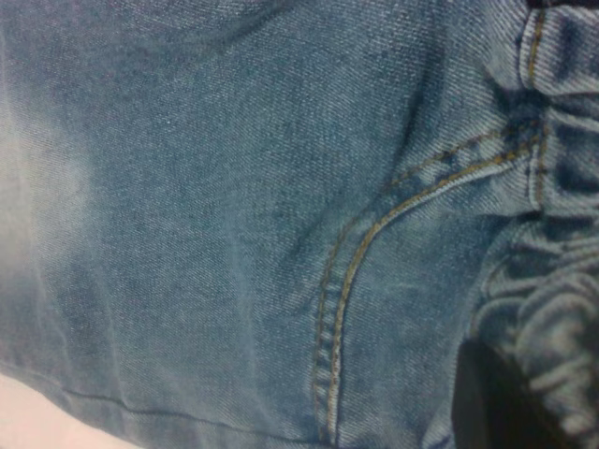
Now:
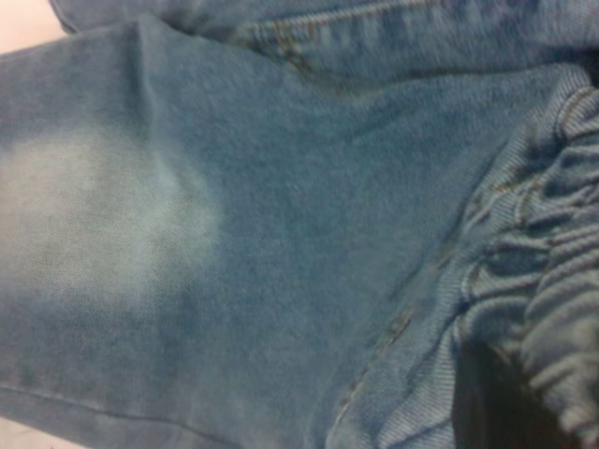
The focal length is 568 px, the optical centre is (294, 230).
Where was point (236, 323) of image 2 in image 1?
[128, 288]
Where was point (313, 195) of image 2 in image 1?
[189, 129]
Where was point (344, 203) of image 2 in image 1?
[222, 134]
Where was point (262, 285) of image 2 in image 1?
[150, 242]
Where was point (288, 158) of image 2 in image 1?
[155, 85]
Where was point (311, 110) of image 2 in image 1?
[169, 20]
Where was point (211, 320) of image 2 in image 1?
[101, 287]
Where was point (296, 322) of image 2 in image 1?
[189, 281]
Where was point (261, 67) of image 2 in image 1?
out of view
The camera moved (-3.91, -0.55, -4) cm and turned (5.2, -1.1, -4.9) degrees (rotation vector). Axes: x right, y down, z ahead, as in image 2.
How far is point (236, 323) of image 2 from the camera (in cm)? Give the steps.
Match in image 1: (128, 288)
Lens distortion: small
Corrected for the turn = (128, 288) rotated by (-5.2, 1.1, 4.9) degrees = (131, 326)
Parallax in x = 131 - 236 = -105 px
Pixels from centre = 131 - 294 = -163 px
Depth = (focal length × move right - pixels from centre × move ahead) / parallax = (568 × (-3.91) - (-163) × (-4)) / (-105) = (-2220.88 - 652) / (-105) = -2872.88 / (-105) = 27.4 cm
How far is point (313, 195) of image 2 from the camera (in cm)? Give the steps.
Match in image 1: (189, 129)
Lens distortion: small
Corrected for the turn = (189, 129) rotated by (-5.2, 1.1, 4.9) degrees = (208, 174)
Parallax in x = 208 - 313 = -105 px
Pixels from centre = 208 - 294 = -86 px
Depth = (focal length × move right - pixels from centre × move ahead) / parallax = (568 × (-3.91) - (-86) × (-4)) / (-105) = (-2220.88 - 344) / (-105) = -2564.88 / (-105) = 24.4 cm
